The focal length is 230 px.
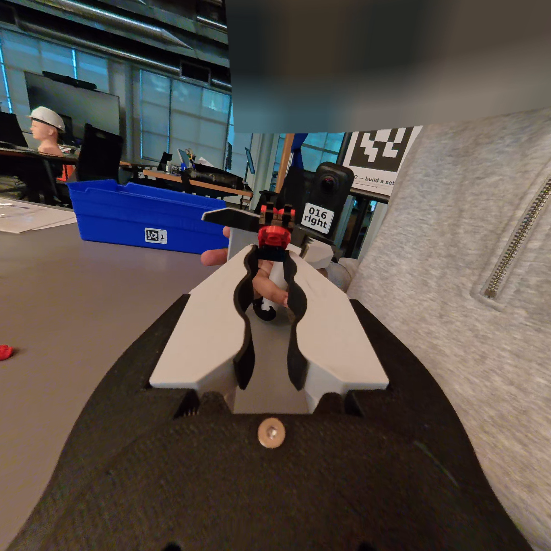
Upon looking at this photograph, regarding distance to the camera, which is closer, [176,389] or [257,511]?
[257,511]

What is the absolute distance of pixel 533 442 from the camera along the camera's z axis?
0.397ft

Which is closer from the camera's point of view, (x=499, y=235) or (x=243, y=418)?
(x=243, y=418)

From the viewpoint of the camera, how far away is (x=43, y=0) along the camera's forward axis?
11.780ft

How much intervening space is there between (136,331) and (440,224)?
0.320 metres

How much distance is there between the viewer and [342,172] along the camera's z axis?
0.258m

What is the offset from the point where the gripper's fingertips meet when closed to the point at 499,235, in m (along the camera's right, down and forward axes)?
(0.157, -0.014, 0.010)

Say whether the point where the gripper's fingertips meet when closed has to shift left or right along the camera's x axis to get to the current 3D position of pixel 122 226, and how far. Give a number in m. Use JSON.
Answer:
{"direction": "left", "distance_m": 0.297}

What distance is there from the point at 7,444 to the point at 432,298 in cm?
31.4

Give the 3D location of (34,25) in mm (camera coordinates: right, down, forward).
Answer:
(-4686, -4848, 4486)

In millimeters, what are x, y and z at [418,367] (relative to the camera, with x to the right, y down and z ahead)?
(42, 27, 68)

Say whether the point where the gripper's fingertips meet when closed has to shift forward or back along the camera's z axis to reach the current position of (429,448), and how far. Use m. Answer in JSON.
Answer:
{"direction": "back", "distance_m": 0.101}

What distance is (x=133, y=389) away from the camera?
0.062 m

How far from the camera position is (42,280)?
29.9 cm

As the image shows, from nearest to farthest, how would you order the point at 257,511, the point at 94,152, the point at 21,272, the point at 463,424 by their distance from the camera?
the point at 257,511 < the point at 463,424 < the point at 21,272 < the point at 94,152

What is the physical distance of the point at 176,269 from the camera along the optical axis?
1.348ft

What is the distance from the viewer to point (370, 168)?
0.714m

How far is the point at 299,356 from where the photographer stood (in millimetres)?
75

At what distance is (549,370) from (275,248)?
169 mm

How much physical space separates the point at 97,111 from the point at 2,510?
6812 millimetres

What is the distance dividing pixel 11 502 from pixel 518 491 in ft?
0.823

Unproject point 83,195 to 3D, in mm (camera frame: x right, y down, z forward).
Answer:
(-340, -142, 410)

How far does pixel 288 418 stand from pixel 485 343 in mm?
178

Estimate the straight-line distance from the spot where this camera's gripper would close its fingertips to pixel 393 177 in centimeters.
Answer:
68.8

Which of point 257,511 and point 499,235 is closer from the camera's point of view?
point 257,511

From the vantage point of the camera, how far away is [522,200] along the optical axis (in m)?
0.153

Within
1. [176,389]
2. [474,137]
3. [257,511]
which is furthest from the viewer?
[474,137]
